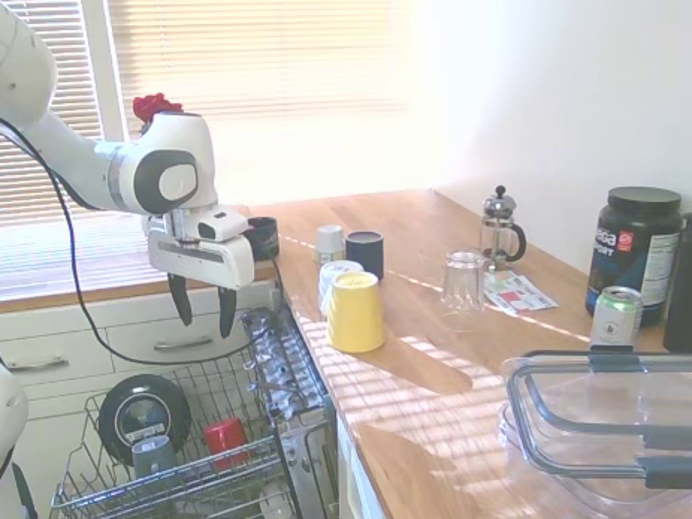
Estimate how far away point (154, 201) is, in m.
0.770
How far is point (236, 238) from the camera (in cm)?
87.3
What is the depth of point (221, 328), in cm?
94.3
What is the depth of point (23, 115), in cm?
60.7
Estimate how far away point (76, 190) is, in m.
0.813
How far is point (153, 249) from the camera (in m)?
0.963
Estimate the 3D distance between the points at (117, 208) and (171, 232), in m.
0.099
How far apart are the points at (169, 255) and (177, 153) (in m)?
0.205
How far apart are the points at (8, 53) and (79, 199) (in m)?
0.288
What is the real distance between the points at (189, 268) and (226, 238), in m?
0.108
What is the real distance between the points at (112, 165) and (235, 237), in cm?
20.1
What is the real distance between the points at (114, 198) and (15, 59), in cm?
24.5
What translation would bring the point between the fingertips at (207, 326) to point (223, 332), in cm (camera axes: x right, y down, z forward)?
3.2, 0.7, -3.6
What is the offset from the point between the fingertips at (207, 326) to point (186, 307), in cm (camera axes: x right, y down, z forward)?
-3.6, -3.2, 0.7
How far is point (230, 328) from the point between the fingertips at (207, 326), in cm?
4.9
